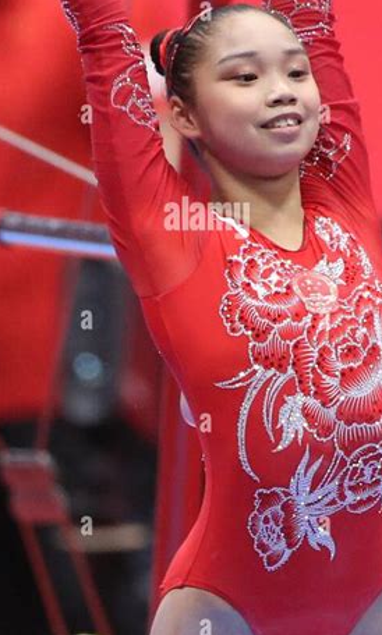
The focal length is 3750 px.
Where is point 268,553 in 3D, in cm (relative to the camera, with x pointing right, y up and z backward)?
(7, -20, -318)

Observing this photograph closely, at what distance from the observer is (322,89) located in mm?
3430

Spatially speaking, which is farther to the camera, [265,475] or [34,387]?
[34,387]

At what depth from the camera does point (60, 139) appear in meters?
5.11

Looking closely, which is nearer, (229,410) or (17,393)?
(229,410)

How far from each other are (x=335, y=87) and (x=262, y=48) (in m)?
0.24

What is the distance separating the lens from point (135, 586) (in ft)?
19.3

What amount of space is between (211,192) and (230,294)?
226 mm

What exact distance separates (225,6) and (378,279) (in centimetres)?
28

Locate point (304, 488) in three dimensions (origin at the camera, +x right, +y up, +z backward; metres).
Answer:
(0.10, -0.14, -3.17)

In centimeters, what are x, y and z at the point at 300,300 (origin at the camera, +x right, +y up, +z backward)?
(9, 1, -320)

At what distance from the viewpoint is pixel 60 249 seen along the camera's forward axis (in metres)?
3.89

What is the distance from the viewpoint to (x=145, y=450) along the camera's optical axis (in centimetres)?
625

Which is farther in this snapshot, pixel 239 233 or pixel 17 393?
pixel 17 393

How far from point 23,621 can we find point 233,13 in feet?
9.76

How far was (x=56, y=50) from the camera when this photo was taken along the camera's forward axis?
205 inches

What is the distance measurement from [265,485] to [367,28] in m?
2.92

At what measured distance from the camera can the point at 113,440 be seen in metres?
6.03

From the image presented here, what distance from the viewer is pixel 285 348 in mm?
3171

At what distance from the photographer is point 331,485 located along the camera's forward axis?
319 cm

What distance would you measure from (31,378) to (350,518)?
2.59m
